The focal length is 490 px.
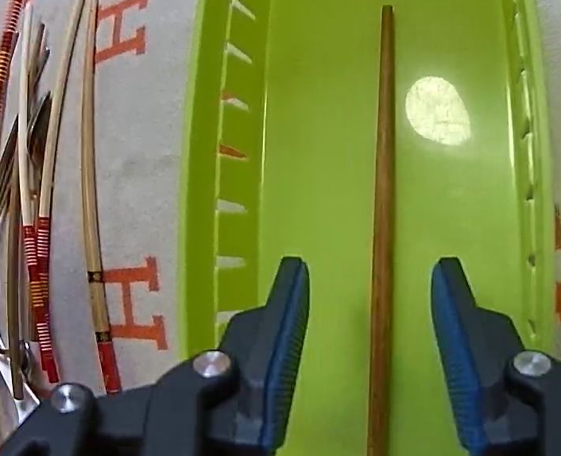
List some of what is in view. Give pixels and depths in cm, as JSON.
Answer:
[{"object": "bright green tray", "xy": [216, 107], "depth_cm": 17.5}, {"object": "brown wooden chopstick", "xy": [381, 234], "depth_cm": 17.6}]

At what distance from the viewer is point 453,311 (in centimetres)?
9.8

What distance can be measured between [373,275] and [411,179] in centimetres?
3.8

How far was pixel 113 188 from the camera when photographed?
0.24 metres

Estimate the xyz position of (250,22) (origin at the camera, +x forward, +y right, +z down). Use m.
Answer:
(0.191, -0.015, -0.085)

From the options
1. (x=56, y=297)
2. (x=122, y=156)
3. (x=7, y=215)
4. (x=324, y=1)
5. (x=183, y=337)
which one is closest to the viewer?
(x=183, y=337)

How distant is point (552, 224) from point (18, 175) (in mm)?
288

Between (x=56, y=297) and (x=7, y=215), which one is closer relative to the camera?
(x=56, y=297)

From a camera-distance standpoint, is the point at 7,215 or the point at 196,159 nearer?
the point at 196,159

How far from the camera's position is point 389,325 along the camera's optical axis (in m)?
0.17

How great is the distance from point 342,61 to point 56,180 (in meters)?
0.18

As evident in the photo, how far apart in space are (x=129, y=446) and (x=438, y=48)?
16.7cm

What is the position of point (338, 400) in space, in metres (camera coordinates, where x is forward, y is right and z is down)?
(0.183, 0.020, 0.069)

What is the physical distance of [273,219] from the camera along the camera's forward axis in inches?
7.75

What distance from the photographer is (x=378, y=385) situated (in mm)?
173

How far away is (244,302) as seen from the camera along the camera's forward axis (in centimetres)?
18.8

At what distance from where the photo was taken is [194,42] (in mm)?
166

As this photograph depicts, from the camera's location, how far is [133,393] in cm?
8.7
